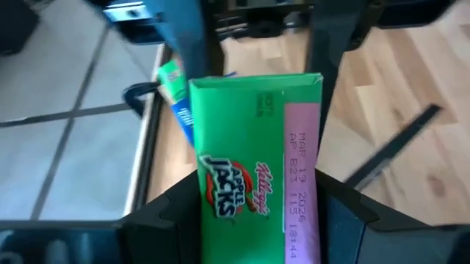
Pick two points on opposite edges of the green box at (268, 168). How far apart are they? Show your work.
True span ≈ 3.8 cm
Edges: (197, 168), (314, 168)
Span in the image = 314 − 197 = 117 px
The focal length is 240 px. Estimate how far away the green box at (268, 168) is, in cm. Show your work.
Distance from the camera = focal length × true span ÷ span in the image = 240 × 3.8 ÷ 117 = 7.8 cm
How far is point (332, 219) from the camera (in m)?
0.075
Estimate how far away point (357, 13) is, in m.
0.096
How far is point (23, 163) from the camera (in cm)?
180.6
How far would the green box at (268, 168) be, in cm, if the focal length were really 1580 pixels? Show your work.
Distance from the camera = focal length × true span ÷ span in the image = 1580 × 3.8 ÷ 117 = 51.3 cm
